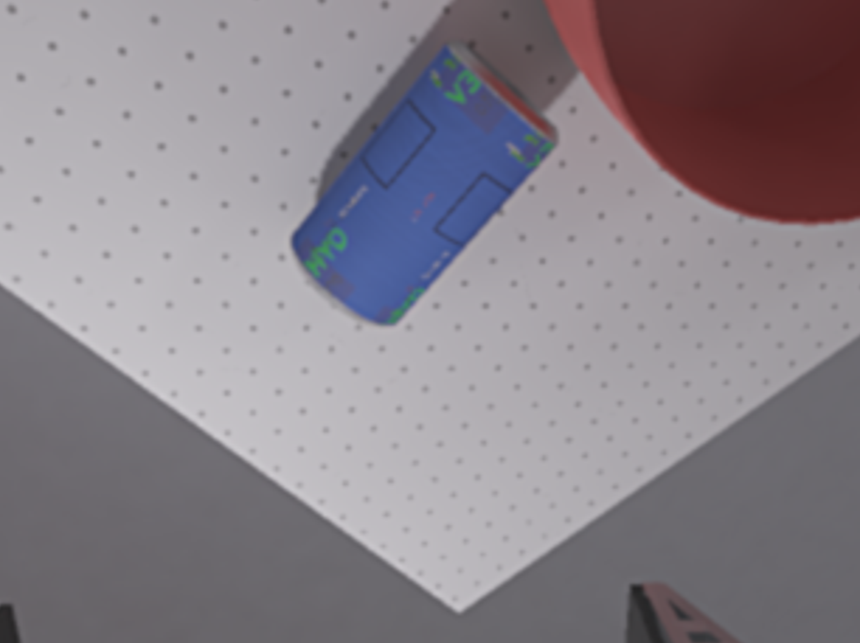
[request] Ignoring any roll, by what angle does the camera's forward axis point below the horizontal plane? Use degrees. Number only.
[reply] 56
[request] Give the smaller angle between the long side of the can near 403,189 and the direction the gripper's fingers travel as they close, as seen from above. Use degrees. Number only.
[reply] 48
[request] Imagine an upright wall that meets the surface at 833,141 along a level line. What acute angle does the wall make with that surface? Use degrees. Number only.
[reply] 6
